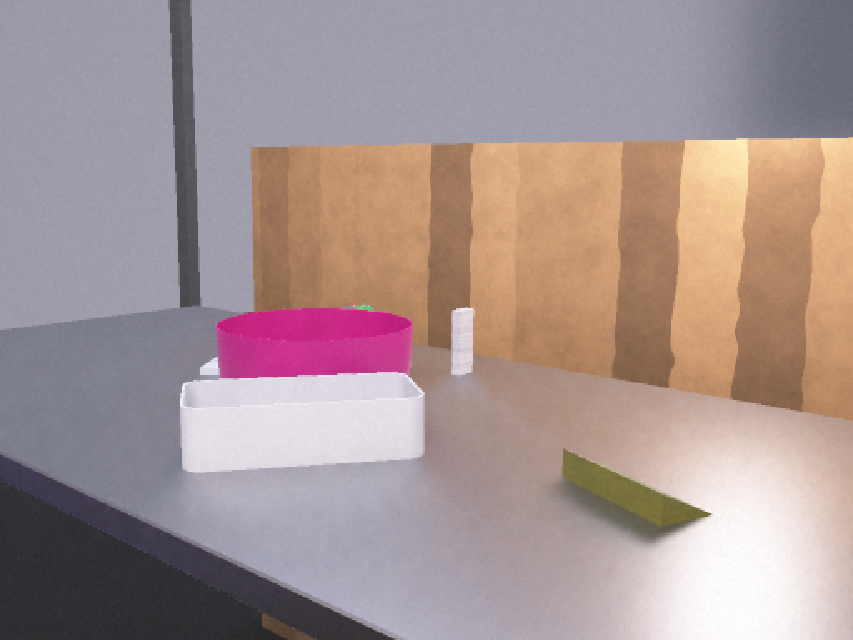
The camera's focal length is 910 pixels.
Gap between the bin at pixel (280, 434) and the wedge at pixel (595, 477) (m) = 0.142
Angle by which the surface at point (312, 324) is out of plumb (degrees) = 2
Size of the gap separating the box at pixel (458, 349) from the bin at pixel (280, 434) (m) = 0.260
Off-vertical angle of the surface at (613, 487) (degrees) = 0
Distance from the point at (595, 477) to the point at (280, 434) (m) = 0.291
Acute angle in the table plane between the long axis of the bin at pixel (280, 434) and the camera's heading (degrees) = 77
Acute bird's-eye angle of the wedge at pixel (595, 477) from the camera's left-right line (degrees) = 62
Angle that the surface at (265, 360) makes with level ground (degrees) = 88
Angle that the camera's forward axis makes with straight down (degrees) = 81
